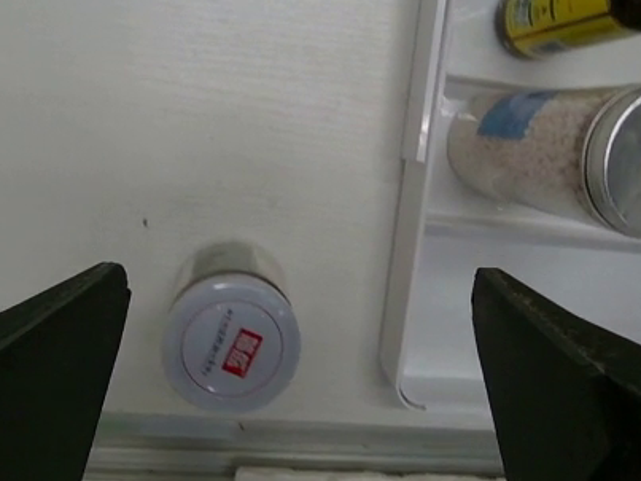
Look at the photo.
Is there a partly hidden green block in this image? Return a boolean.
false

Range to the white stepped plastic tray at [403, 300]? No need to be exact.
0.35 metres

Where in the image can you see the white worktop?
[61, 61]

Estimate depth: the surface at [290, 161]. No need to be exact.
0.36 metres

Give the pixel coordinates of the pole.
I don't see any pole in this image.

Tell me how far into the scene the surface at [555, 223] sits, measured from the camera. No need to be exact.
0.38 metres

